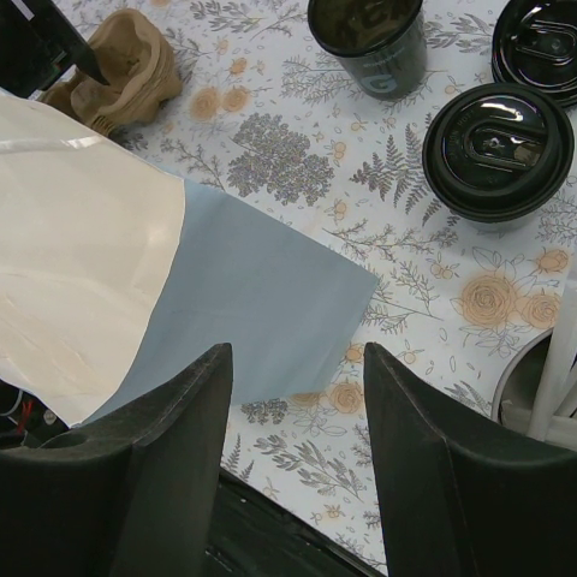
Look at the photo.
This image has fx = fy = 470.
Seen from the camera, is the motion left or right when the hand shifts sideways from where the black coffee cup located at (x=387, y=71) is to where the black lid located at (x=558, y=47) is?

right

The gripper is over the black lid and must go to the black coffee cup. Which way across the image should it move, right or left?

left

